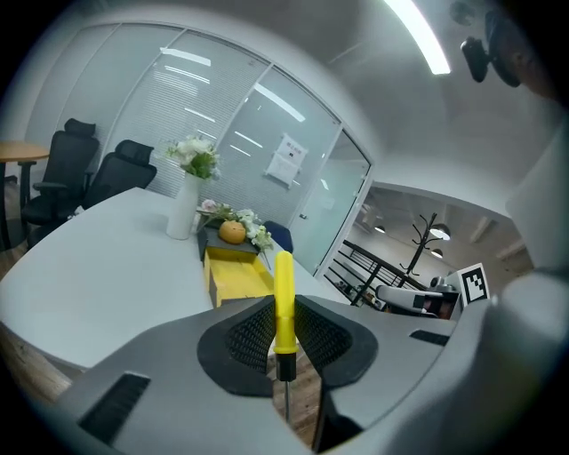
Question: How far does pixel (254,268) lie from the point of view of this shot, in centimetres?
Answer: About 49.0 centimetres.

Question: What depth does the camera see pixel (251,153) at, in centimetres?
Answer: Its depth is about 120.0 centimetres.

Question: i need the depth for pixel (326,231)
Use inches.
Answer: The camera is 88.8 inches from pixel (326,231).

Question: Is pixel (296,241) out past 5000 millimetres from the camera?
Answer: No

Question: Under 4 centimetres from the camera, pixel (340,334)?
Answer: No

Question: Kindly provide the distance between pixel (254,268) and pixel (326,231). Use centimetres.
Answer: Somewhere around 196.2 centimetres.

